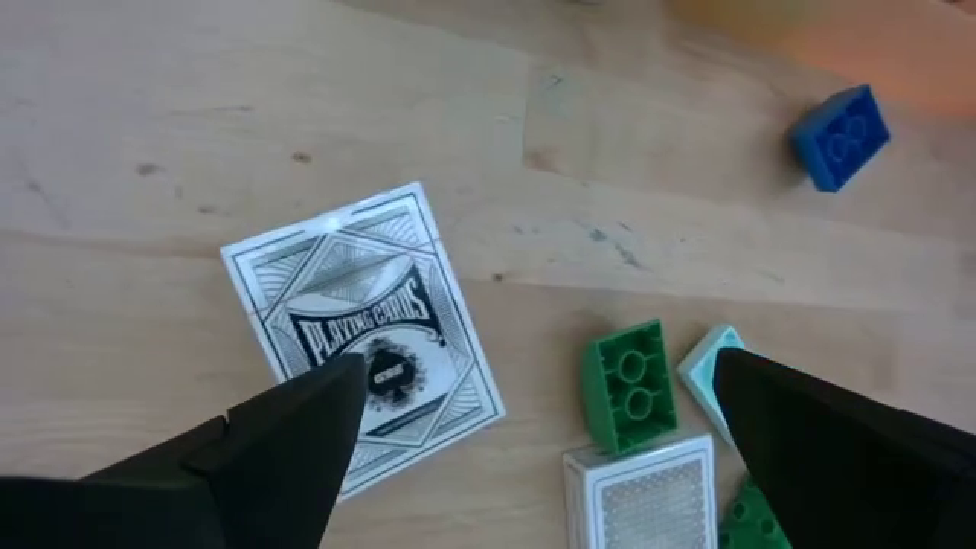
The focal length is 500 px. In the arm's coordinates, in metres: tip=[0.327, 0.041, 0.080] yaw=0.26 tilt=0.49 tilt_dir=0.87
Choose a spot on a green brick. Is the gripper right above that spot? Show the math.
Green brick: pixel (629, 386)
Where the gripper would land: (443, 321)
Error right in the image ≈ 0.077 m
Error up in the image ≈ -0.031 m
Image right, in the arm's axes = (cos(yaw), sin(yaw)) = (cos(0.26), sin(0.26)) = (0.966, 0.257)
Image up, in the arm's axes = (-sin(yaw), cos(yaw)) = (-0.257, 0.966)
Move = error right × image right + error up × image up = 0.077 × (0.966, 0.257) + (-0.031) × (-0.257, 0.966) = (0.082, -0.010) m
Target = tip + move = (0.327, 0.041) + (0.082, -0.010) = (0.409, 0.031) m
Distance to move = √(0.082² + (-0.010)²) = 0.083 m
Lined up (within 0.02 m)? 0.083 ≥ 0.02, so no
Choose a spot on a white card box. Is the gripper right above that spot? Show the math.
White card box: pixel (363, 331)
Where the gripper would land: (443, 321)
Error right in the image ≈ -0.027 m
Error up in the image ≈ -0.002 m
Image right, in the arm's axes = (cos(yaw), sin(yaw)) = (cos(0.26), sin(0.26)) = (0.966, 0.257)
Image up, in the arm's axes = (-sin(yaw), cos(yaw)) = (-0.257, 0.966)
Move = error right × image right + error up × image up = -0.027 × (0.966, 0.257) + (-0.002) × (-0.257, 0.966) = (-0.026, -0.009) m
Target = tip + move = (0.327, 0.041) + (-0.026, -0.009) = (0.301, 0.032) m
Distance to move = √((-0.026)² + (-0.009)²) = 0.028 m
Lined up (within 0.02 m)? 0.028 ≥ 0.02, so no
